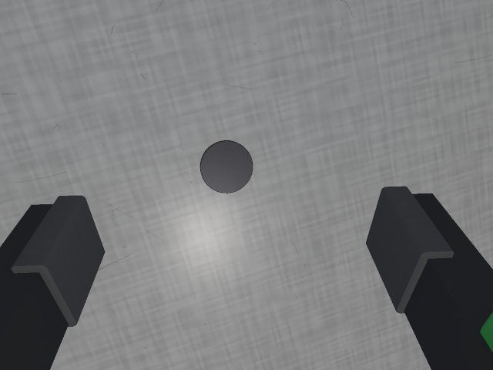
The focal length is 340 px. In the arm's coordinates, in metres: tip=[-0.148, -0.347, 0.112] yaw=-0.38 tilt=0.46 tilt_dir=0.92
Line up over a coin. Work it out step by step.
Coin: pixel (226, 166)
Going straight down, the gripper lands at: (225, 198)
Gap right in the image ≈ 0.000 m
Gap up in the image ≈ 0.011 m
Image right, in the arm's axes = (cos(yaw), sin(yaw)) = (cos(-0.38), sin(-0.38)) = (0.929, -0.371)
Image up, in the arm's axes = (-sin(yaw), cos(yaw)) = (0.371, 0.929)
Move = gap right × image right + gap up × image up = 0.000 × (0.929, -0.371) + 0.011 × (0.371, 0.929) = (0.004, 0.010) m
Goal = tip + move = (-0.148, -0.347) + (0.004, 0.010) = (-0.144, -0.337) m
Length of the move = √(0.004² + 0.010²) = 0.011 m
Lined up to begin with (within 0.02 m)? 0.011 < 0.02, so yes
